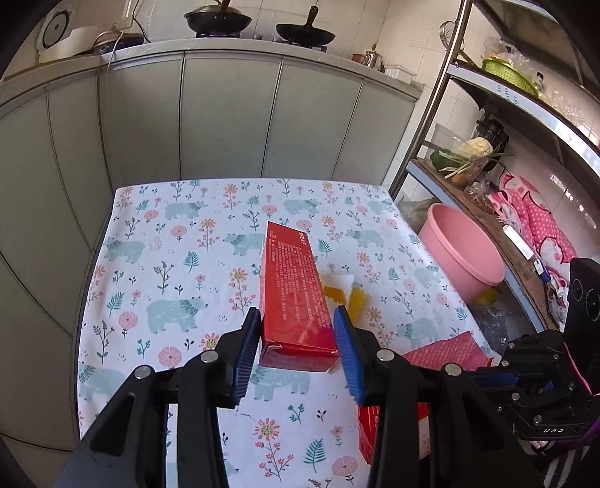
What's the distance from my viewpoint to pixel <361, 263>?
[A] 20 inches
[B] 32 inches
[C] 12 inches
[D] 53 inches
C
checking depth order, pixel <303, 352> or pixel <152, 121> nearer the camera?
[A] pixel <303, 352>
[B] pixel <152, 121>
A
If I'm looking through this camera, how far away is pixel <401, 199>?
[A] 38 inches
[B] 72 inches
A
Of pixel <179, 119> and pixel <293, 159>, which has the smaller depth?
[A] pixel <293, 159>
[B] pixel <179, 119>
B
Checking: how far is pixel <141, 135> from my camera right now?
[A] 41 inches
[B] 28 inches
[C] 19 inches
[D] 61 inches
B
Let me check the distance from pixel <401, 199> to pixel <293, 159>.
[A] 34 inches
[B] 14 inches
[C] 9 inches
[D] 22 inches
D
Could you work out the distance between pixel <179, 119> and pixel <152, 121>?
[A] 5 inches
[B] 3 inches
A
